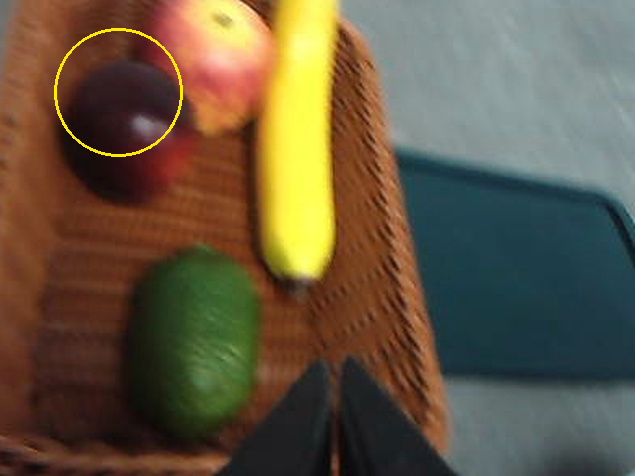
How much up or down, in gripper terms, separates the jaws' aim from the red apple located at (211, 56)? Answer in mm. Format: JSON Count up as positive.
{"up_mm": 12}
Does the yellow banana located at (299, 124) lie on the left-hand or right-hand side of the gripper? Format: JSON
{"answer": "left"}
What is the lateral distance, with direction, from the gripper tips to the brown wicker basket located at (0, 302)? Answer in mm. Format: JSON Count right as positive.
{"right_mm": -123}
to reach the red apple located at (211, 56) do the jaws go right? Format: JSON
{"answer": false}
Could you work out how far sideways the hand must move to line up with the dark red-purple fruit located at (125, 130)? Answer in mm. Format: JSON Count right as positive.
{"right_mm": -94}
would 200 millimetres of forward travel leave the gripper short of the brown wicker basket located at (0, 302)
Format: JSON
{"answer": false}
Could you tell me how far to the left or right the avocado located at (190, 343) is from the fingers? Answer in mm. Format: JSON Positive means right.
{"right_mm": -57}
